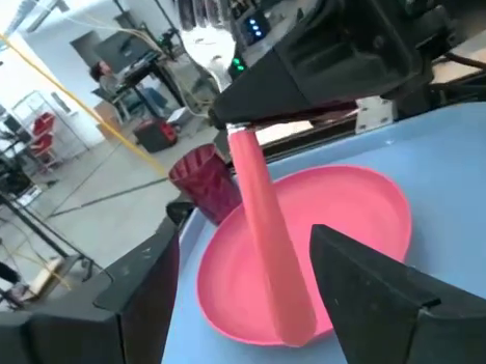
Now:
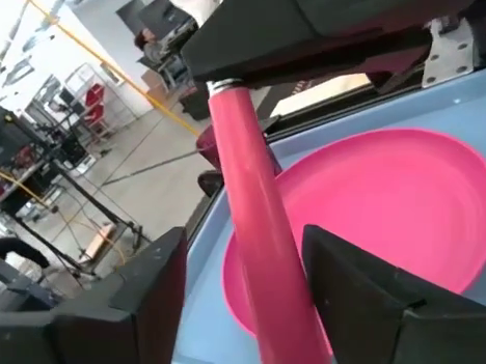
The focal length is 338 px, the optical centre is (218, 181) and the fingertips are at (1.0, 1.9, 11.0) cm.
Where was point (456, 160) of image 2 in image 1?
[379, 190]
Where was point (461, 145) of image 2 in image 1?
[383, 179]
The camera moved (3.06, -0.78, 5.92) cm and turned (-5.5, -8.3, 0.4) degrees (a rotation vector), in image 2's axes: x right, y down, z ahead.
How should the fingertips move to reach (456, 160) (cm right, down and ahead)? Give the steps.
In image 1: (379, 190)
Lens distortion: small, but the parallax is too slight for a reliable depth
Depth ~ 27.5 cm
Right of the camera ~ 19.6 cm
Down from the camera ~ -1.7 cm
From the fingertips = (right, down, depth) - fingertips = (19.6, -1.7, 27.5) - (1.0, 1.9, 11.0) = (18.6, -3.6, 16.5) cm
Between the fingers? no
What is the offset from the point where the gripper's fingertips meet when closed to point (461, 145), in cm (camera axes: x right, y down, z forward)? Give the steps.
In image 1: (383, 179)
Lens distortion: small, but the parallax is too slight for a reliable depth
Depth ~ 27.1 cm
Right of the camera ~ 19.8 cm
Down from the camera ~ -2.9 cm
From the fingertips = (right, down, depth) - fingertips = (19.8, -2.9, 27.1) - (1.0, 1.9, 11.0) = (18.8, -4.8, 16.1) cm
Between the fingers? no
